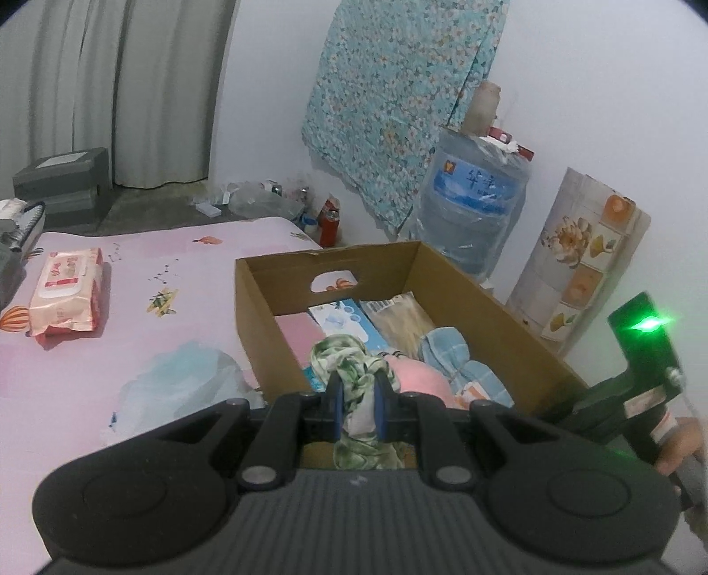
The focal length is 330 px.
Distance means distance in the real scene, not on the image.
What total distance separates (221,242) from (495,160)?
0.629 m

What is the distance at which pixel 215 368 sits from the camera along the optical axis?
0.238m

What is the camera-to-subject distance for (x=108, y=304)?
0.397 meters

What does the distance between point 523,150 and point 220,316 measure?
2.643ft

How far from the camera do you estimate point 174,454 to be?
61 mm

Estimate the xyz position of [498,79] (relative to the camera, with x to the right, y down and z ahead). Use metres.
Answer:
(0.443, -0.708, 0.800)

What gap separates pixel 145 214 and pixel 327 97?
1231 mm

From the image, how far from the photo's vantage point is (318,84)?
1651 millimetres

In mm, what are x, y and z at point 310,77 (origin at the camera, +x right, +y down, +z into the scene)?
(-293, -1389, 1679)

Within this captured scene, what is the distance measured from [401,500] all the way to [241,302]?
1.123 feet

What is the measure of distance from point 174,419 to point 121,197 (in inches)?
87.58

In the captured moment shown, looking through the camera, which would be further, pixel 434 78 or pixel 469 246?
pixel 434 78

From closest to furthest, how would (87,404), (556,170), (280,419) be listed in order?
(280,419) < (87,404) < (556,170)

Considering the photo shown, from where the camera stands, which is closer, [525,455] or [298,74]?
[525,455]

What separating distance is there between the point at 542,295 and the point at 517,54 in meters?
0.758

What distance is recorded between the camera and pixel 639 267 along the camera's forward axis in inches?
22.65

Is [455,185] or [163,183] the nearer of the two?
[455,185]

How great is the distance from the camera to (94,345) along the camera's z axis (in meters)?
0.332

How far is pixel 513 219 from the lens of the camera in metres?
0.890

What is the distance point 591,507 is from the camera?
0.134 feet

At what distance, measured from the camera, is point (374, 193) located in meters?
1.430

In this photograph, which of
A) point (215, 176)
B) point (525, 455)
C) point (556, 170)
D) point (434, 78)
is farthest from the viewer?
point (215, 176)

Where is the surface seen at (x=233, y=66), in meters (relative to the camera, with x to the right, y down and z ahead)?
(-0.736, -1.399, 1.478)
